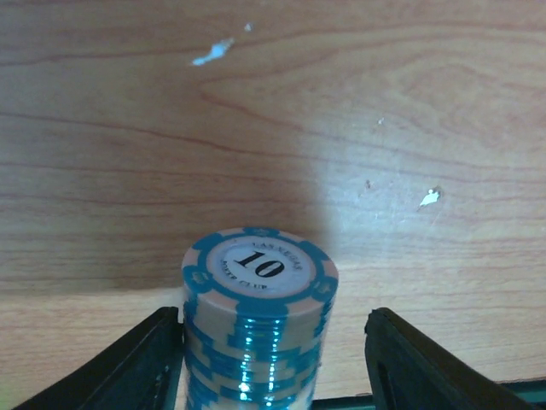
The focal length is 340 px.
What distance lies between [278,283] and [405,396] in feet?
0.125

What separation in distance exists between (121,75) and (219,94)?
2.4 centimetres

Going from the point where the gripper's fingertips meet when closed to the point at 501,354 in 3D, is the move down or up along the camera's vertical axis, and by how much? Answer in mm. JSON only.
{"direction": "down", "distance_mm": 34}

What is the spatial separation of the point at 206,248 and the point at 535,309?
145 millimetres

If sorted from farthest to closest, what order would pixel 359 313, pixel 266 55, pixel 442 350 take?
pixel 359 313, pixel 266 55, pixel 442 350

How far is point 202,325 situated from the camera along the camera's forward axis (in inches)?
3.08

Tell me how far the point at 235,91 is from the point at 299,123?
2.0 cm

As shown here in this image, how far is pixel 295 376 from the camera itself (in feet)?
0.271

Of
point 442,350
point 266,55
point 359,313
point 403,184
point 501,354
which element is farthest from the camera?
point 501,354

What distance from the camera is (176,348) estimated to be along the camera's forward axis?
0.087 meters

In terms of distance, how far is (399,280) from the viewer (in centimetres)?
12.4

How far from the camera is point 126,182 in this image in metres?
0.094

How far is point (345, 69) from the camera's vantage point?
0.294 feet

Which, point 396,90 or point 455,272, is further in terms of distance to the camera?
point 455,272

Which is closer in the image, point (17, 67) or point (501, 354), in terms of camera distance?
point (17, 67)

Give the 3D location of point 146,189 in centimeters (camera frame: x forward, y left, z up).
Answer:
(9.5, 3.6, 0.5)

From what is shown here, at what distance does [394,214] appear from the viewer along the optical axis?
0.111 m

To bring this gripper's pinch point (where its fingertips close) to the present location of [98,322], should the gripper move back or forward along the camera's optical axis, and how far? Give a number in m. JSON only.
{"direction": "forward", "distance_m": 0.018}

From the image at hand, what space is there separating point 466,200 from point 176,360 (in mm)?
104

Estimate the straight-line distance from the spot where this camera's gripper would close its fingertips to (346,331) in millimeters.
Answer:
48

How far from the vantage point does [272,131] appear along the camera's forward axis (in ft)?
0.308

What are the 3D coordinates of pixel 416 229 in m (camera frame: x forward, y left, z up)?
(0.115, -0.051, -0.008)

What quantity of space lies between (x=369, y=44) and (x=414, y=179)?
0.044 meters

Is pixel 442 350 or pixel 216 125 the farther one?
pixel 216 125

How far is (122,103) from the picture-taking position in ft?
0.279

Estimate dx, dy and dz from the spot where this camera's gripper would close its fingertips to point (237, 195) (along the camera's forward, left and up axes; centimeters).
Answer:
(0.5, 1.1, 3.8)

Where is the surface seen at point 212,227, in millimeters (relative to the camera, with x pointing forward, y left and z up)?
(104, 18, -7)
